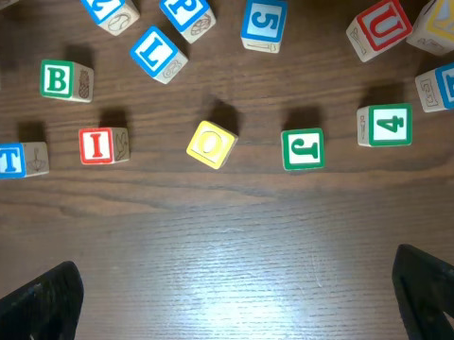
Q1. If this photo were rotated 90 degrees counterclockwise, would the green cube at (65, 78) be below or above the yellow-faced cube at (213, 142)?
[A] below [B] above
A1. [A]

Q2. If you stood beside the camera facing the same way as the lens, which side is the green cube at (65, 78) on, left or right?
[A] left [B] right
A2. [A]

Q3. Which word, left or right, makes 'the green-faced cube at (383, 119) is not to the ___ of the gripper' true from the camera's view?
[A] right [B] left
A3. [B]

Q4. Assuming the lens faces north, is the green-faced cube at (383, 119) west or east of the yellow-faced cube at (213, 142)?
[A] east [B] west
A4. [A]

